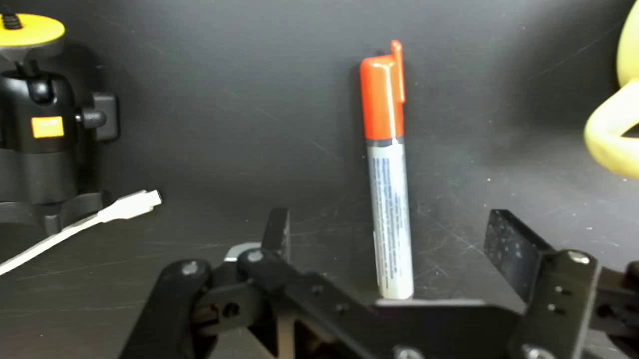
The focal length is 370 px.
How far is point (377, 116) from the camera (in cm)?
16.6
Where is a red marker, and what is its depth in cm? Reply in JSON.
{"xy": [388, 190], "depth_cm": 17.6}
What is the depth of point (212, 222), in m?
0.207
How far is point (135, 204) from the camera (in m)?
0.199
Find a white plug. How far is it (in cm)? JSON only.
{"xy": [130, 206], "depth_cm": 19.9}
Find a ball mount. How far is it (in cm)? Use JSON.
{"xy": [50, 171], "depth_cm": 16.8}
